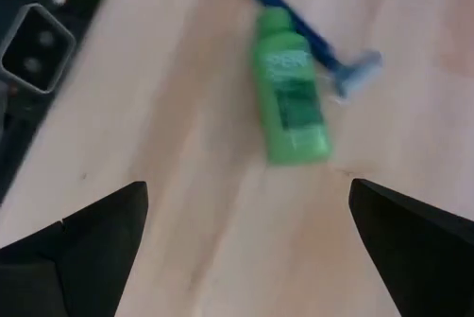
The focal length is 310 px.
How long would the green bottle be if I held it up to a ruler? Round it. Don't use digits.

four inches

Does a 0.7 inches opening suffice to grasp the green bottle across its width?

no

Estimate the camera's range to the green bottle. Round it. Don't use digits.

seven inches

